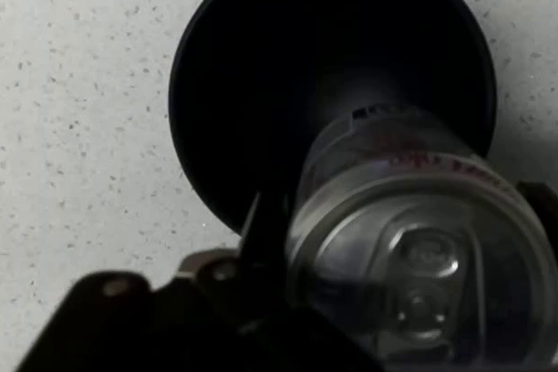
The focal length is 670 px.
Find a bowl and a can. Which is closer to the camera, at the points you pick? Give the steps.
Bowl: at (280, 46), depth ≈ 28.1 cm
Can: at (428, 243), depth ≈ 14.0 cm
Compare the depths: 14.0 < 28.1
Closer: can
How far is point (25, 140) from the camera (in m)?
0.323
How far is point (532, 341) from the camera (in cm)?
14.0
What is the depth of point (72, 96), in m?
0.317
